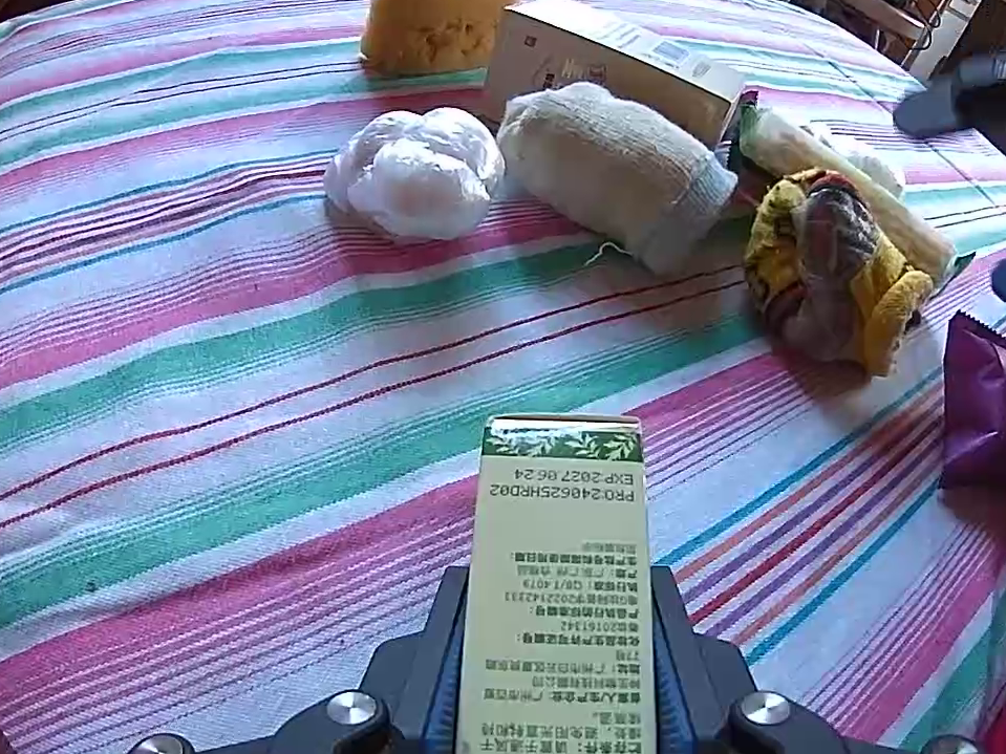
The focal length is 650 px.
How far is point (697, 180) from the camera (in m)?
0.20
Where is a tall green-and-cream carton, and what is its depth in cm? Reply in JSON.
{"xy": [560, 604], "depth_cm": 9.7}
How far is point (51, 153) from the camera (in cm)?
17.6
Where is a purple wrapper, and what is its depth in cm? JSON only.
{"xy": [985, 416], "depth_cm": 18.3}
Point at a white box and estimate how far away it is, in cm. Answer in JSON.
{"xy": [621, 70], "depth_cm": 22.1}
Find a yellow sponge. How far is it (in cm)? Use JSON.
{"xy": [439, 9], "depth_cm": 24.0}
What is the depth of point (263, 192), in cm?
18.8
